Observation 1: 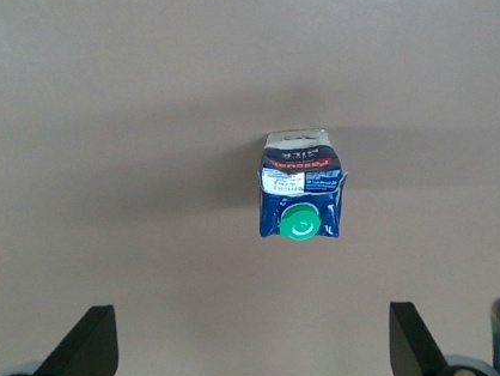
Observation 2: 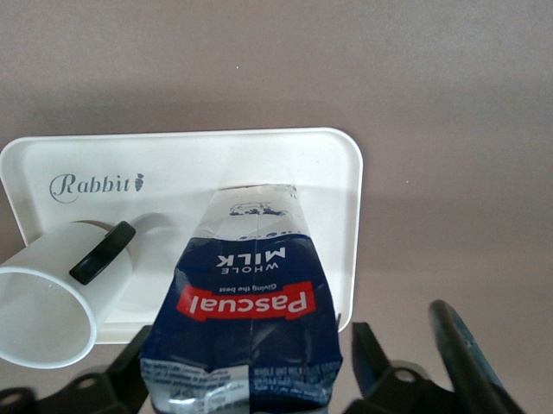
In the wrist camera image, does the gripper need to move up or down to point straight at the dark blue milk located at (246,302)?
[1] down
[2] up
2

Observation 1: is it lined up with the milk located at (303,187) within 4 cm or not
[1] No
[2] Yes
2

